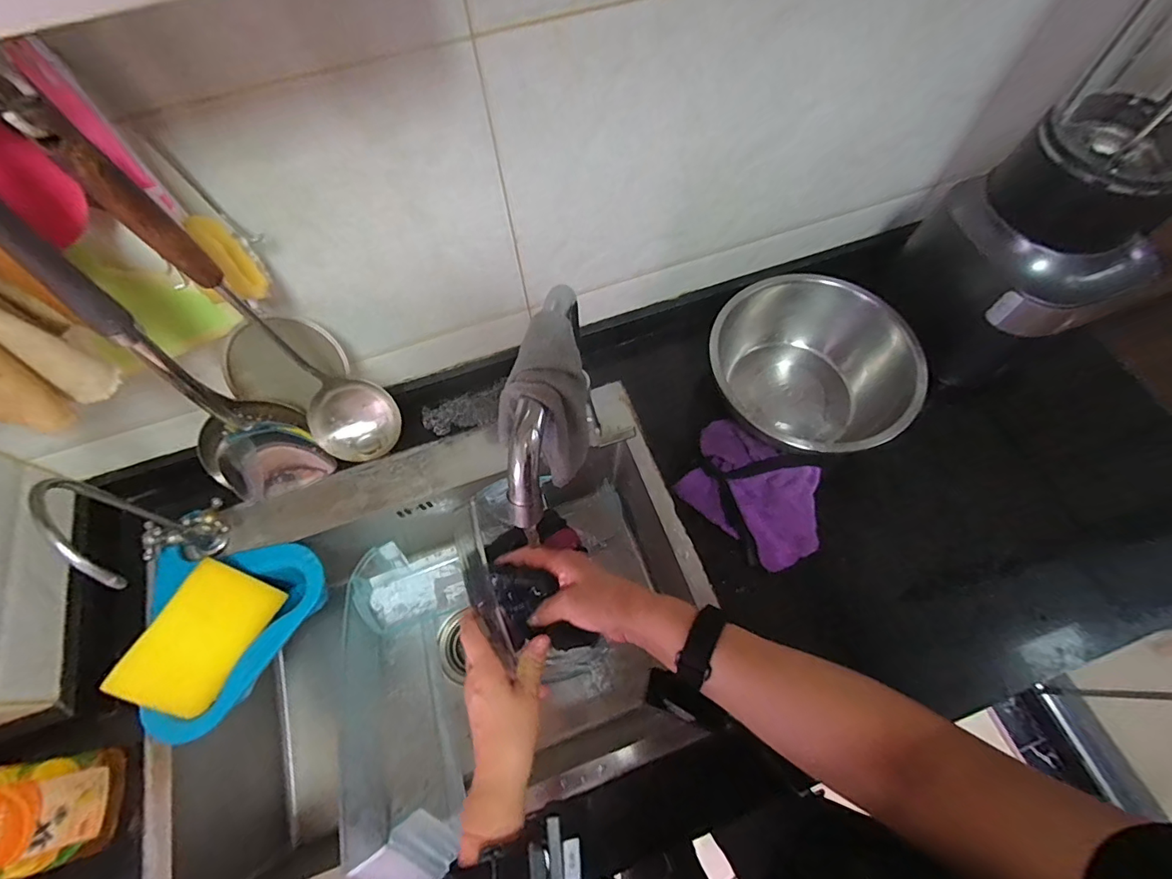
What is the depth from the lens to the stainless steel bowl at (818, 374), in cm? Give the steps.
Edges: (709, 362), (927, 362)
Actual size across the view ~ 28.5 cm
Apparent size = 927 - 709 = 218 px
Focal length ~ 500 px
Depth = focal length * actual size / apparent size = 500 * 28.5 / 218 = 65.4 cm
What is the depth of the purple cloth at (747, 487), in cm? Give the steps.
Edges: (682, 476), (819, 548)
Actual size across the view ~ 19.2 cm
Apparent size = sqrt((819 - 682)**2 + (548 - 476)**2) = 155 px
Depth = focal length * actual size / apparent size = 500 * 19.2 / 155 = 61.9 cm
